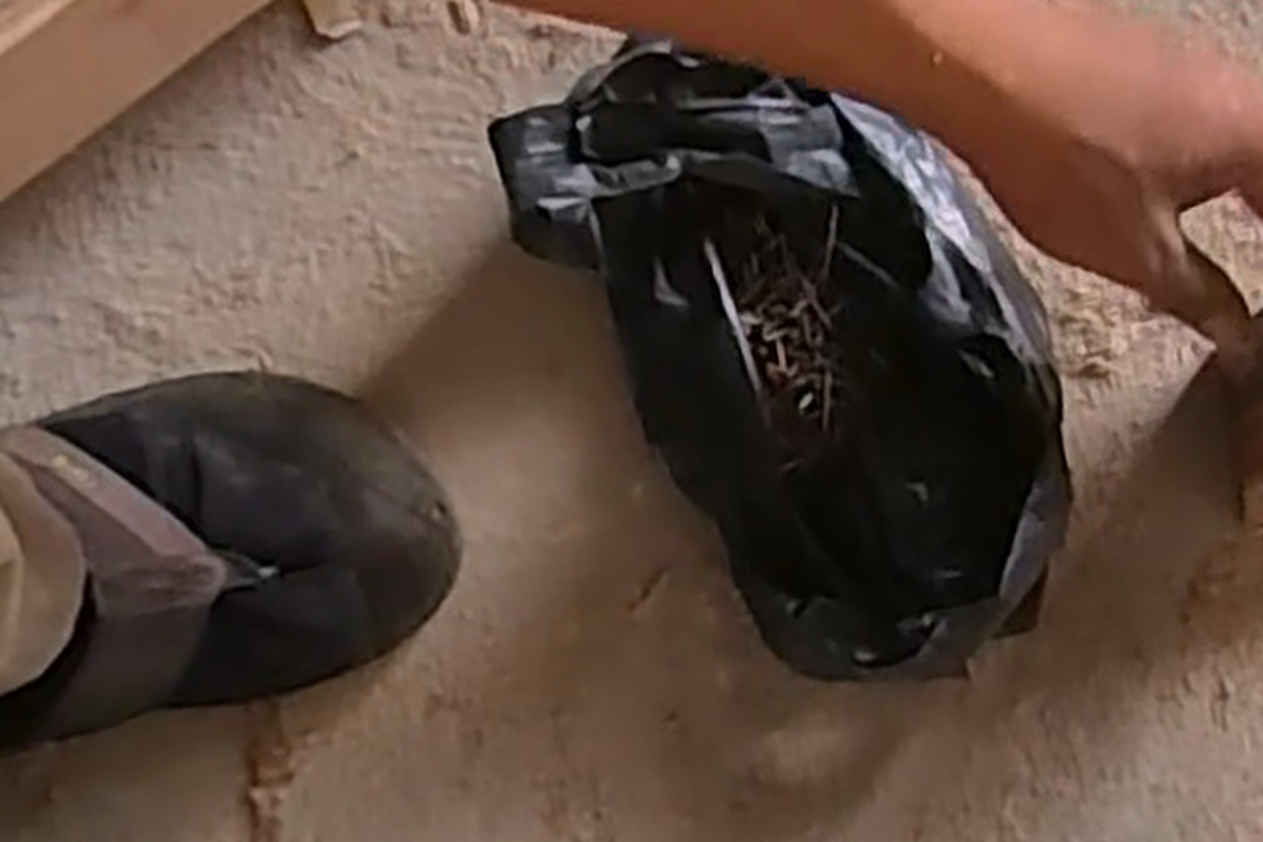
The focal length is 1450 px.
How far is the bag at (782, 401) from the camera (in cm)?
48.8
